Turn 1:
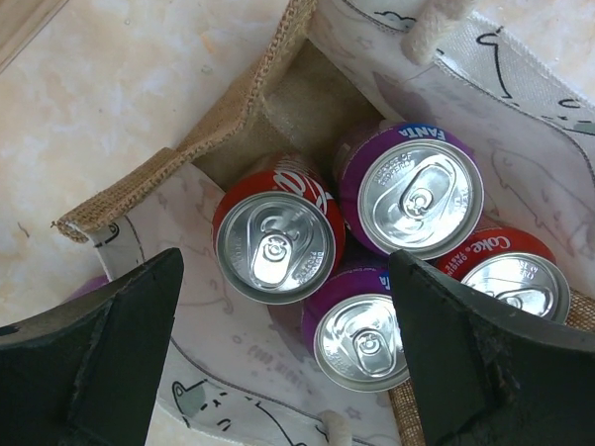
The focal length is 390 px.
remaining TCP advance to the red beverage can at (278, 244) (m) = 0.019
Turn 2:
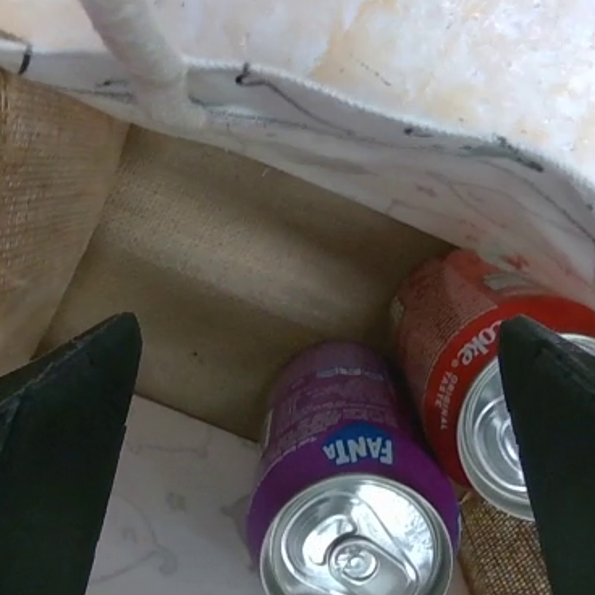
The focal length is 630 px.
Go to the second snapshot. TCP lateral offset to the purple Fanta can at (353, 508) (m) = 0.010 to the right
